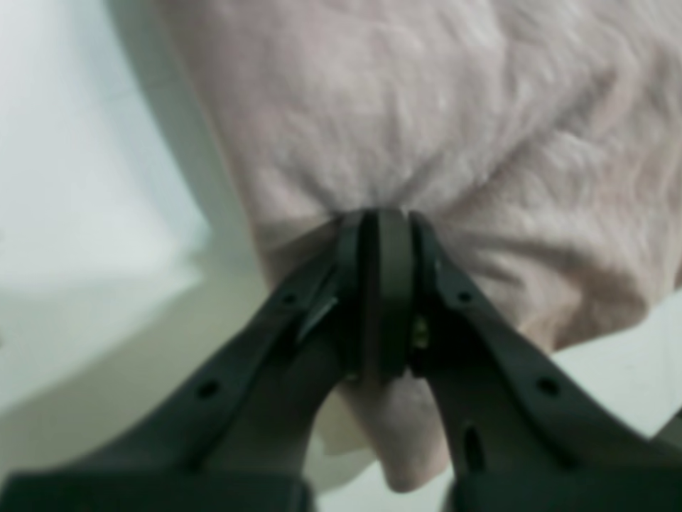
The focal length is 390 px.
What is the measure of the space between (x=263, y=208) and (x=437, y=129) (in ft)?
0.189

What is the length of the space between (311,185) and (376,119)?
0.089 ft

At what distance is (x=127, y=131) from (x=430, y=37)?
0.094m

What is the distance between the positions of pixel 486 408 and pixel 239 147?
3.48 inches

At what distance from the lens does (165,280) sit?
12.0cm

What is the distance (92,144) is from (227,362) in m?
0.082

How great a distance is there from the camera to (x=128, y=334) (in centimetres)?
11.8

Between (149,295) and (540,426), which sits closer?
(540,426)

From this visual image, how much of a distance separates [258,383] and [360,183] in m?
0.067

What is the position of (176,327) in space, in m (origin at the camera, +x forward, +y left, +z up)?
(0.121, 0.048, -0.021)

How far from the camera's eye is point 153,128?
11.8 centimetres

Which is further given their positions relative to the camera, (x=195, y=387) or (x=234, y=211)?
(x=234, y=211)

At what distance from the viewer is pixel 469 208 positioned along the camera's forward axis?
0.124 metres

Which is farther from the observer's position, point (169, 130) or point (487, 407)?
point (169, 130)

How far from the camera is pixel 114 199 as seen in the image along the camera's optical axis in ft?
0.381

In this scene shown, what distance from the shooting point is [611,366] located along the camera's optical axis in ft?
0.524

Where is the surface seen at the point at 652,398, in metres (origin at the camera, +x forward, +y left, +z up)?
(0.166, -0.148, -0.068)

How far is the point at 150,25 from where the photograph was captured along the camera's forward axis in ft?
0.383

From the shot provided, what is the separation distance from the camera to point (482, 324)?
2.93 inches

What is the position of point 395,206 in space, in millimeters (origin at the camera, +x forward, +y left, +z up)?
(119, -17, 15)

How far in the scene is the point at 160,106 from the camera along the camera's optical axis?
118mm
